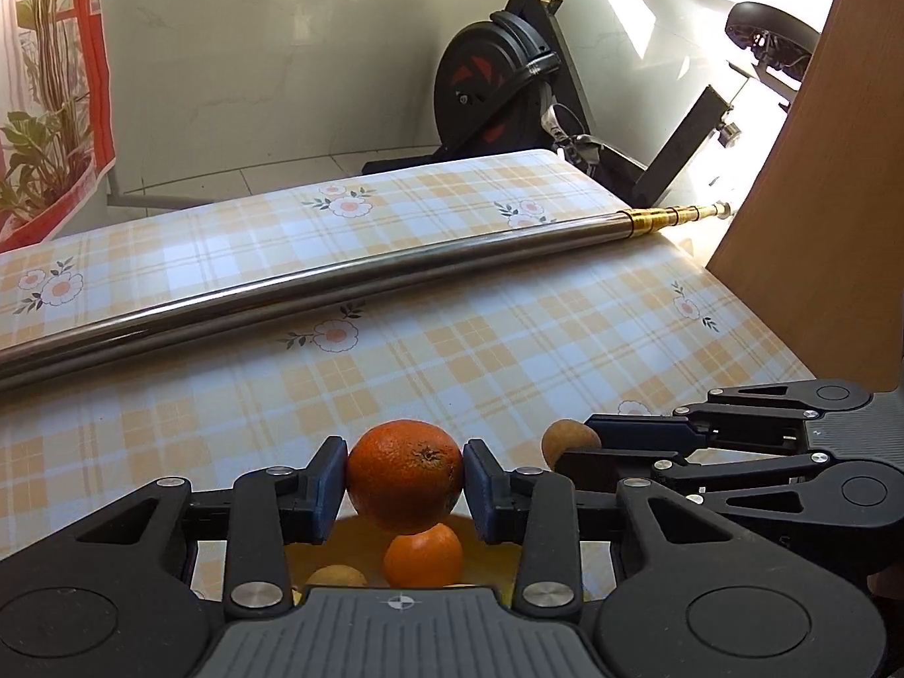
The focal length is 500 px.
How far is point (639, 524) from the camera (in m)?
0.076
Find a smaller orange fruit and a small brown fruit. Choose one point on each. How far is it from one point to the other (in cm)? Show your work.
Smaller orange fruit: at (422, 555), depth ~ 19.6 cm
Small brown fruit: at (559, 439), depth ~ 20.7 cm
Difference across the image ~ 7.7 cm
Depth difference = 20.7 - 19.6 = 1.1 cm
Total distance = sqrt(difference across the image**2 + depth difference**2) = sqrt(7.7**2 + 1.1**2) = 7.8 cm
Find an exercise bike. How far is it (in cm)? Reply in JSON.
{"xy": [510, 76], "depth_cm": 107.5}
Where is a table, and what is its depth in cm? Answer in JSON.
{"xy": [543, 348], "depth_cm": 33.7}
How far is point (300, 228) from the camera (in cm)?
40.0
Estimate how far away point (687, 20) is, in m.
0.860
